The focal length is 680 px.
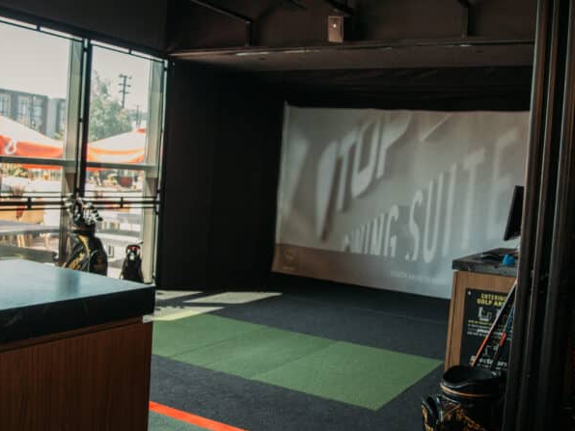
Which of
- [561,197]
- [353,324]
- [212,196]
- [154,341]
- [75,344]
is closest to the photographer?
[75,344]

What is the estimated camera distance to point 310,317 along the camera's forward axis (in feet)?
21.2

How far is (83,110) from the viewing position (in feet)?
20.2

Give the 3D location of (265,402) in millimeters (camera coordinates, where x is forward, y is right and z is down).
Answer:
(3998, -129, 1097)

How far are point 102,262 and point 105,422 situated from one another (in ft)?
14.3

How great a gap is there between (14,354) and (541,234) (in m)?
2.14

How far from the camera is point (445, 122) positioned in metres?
7.65

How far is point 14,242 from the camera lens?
5.69 m

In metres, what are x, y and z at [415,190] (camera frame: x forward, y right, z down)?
(7.83, 1.46, -0.29)

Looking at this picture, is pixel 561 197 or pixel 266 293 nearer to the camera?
pixel 561 197

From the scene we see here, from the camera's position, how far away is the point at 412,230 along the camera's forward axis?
7.85 metres

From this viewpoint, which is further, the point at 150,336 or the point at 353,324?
the point at 353,324

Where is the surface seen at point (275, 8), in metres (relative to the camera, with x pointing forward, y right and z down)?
(6.36, -0.11, -1.95)

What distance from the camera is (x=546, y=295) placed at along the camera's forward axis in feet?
9.06

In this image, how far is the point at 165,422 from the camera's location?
3559mm

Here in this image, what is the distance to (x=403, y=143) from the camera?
25.9ft

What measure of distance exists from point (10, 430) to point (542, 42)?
7.79 feet

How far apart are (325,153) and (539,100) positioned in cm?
570

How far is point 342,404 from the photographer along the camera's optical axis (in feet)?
13.4

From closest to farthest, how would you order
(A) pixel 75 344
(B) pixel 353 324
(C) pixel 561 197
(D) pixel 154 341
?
1. (A) pixel 75 344
2. (C) pixel 561 197
3. (D) pixel 154 341
4. (B) pixel 353 324

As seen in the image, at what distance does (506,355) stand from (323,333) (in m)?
2.18

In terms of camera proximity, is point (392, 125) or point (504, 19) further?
point (392, 125)

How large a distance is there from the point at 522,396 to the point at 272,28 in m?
4.54
